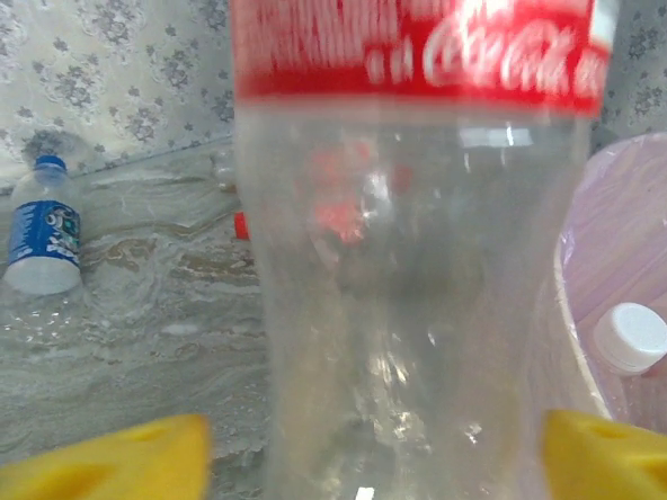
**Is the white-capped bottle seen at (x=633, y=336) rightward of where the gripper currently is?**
yes

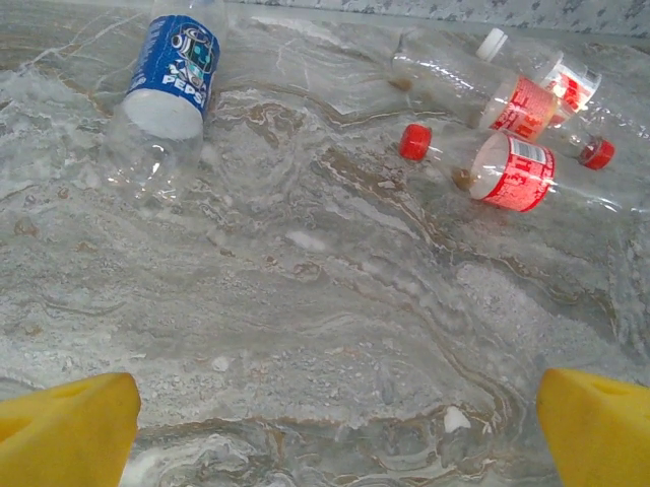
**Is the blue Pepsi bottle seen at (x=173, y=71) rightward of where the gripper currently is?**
no

